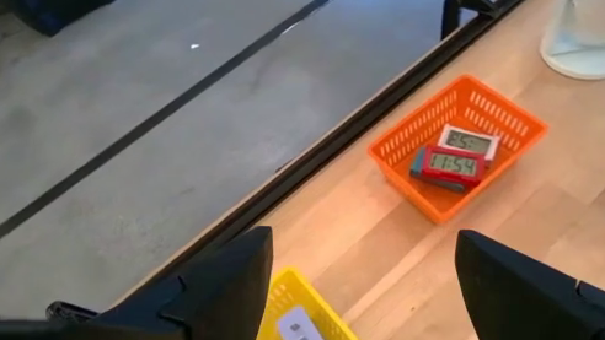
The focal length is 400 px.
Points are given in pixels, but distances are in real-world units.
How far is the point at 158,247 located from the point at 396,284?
1.263 m

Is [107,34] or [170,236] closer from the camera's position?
[170,236]

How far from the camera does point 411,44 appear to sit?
5.876ft

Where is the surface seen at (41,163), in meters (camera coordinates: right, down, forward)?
(-1.176, -0.027, 1.855)

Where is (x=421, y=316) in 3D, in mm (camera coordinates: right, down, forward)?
(114, 140, 372)

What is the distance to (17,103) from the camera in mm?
2133

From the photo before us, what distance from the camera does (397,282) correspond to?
39.4 cm

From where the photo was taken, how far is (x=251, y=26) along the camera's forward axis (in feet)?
6.873

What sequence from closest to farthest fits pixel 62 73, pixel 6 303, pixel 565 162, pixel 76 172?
pixel 565 162 → pixel 6 303 → pixel 76 172 → pixel 62 73

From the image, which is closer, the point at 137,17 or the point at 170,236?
the point at 170,236

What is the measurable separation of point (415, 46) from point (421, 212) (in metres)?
1.532

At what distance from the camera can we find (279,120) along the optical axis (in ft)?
5.571

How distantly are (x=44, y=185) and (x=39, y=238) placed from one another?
26.3 centimetres

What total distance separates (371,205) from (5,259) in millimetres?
1719

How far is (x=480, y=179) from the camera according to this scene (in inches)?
15.64

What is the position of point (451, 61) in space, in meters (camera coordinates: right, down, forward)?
(0.205, -0.148, 0.534)

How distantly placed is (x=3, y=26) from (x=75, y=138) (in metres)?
1.300

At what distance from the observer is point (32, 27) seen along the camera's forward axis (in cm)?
240.2

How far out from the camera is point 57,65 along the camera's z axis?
224.8 cm

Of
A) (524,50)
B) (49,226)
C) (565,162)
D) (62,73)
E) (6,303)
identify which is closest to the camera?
(565,162)

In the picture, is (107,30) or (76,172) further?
(107,30)

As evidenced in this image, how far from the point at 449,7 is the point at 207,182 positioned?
47.86 inches

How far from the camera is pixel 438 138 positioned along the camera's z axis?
0.471 meters
